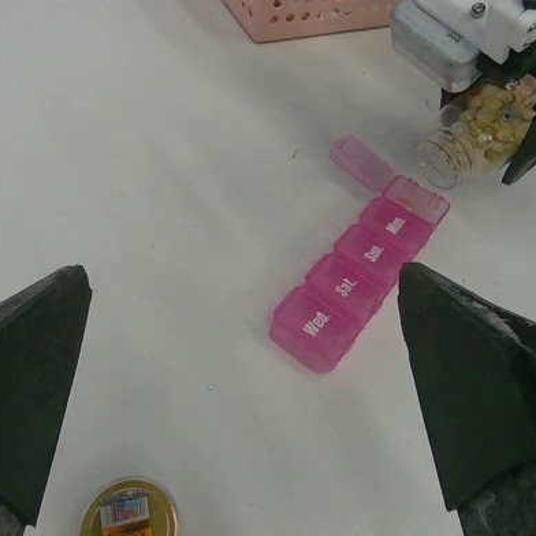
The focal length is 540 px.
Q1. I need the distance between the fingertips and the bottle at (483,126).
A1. 22.2 cm

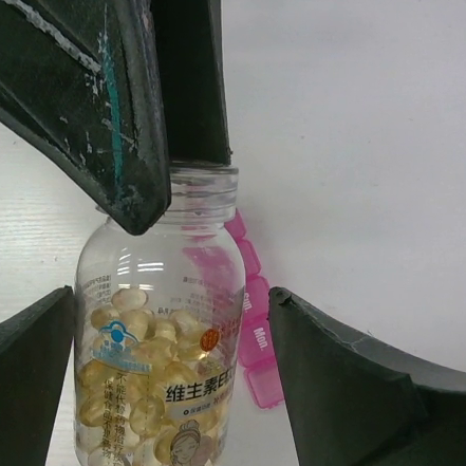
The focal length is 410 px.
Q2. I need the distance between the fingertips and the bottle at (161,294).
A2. 4.3 cm

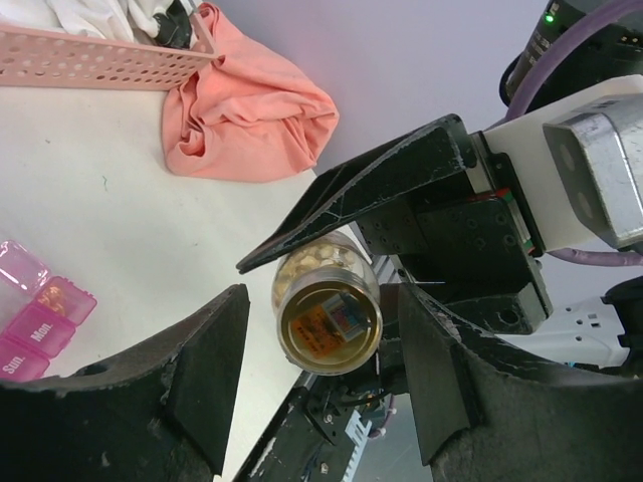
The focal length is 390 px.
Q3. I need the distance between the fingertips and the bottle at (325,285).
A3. 0.6 cm

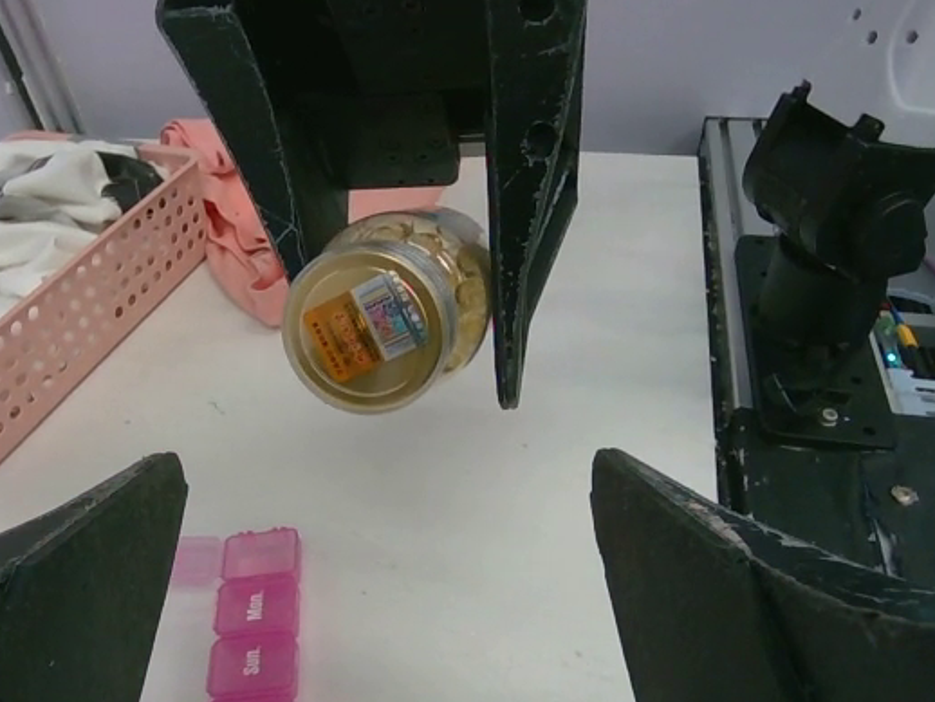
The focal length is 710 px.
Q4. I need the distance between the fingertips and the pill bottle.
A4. 3.4 cm

